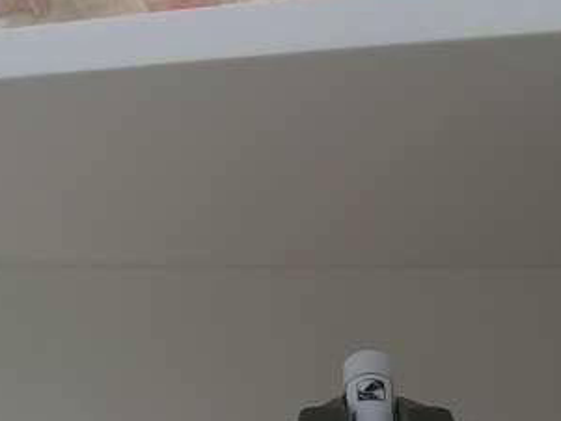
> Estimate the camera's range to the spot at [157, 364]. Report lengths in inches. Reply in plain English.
The spot at [157, 364] is at a depth of 17.8 in.
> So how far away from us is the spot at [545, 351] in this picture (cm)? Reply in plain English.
The spot at [545, 351] has a depth from the camera of 37.6 cm.
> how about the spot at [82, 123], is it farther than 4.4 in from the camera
Yes.
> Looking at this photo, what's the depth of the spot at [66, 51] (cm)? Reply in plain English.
In this image, the depth of the spot at [66, 51] is roughly 22.8 cm.
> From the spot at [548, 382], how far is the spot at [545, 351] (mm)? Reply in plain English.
The spot at [545, 351] lies at a distance from the spot at [548, 382] of about 17 mm.
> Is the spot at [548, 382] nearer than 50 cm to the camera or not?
Yes.
